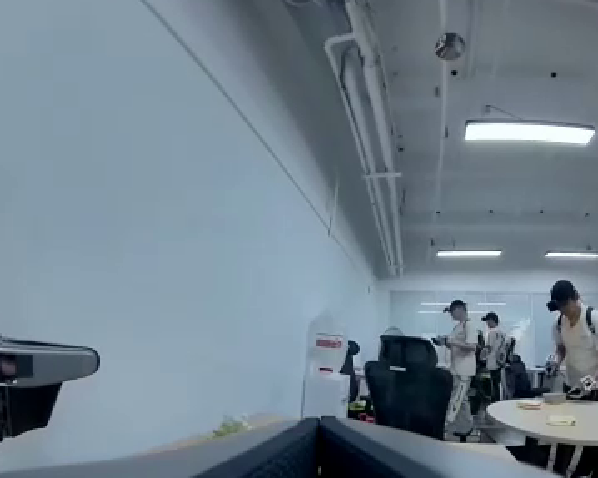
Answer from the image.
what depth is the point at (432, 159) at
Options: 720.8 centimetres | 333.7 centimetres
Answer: 333.7 centimetres
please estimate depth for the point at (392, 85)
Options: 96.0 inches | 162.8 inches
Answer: 96.0 inches
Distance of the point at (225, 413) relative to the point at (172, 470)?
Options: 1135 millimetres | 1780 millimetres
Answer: 1135 millimetres
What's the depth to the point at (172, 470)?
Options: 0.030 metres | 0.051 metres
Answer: 0.051 metres
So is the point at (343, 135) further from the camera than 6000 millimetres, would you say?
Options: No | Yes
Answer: No
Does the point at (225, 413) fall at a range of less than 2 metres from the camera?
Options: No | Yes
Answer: Yes
